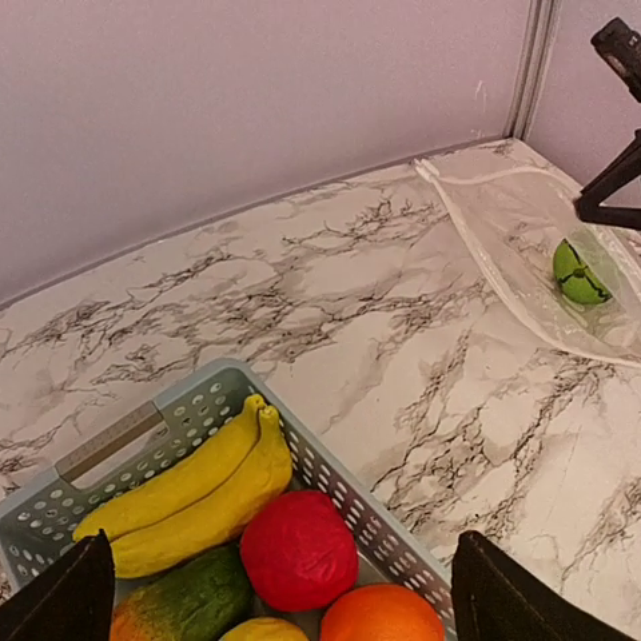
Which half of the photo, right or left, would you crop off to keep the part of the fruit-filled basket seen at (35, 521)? right
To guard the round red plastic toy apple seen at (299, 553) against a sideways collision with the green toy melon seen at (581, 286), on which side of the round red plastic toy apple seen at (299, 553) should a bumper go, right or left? right
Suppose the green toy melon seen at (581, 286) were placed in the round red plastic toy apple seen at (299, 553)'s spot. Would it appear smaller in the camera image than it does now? no
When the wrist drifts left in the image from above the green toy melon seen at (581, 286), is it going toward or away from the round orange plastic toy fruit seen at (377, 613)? toward
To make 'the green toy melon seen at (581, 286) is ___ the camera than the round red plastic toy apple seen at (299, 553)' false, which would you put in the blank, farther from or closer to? closer to
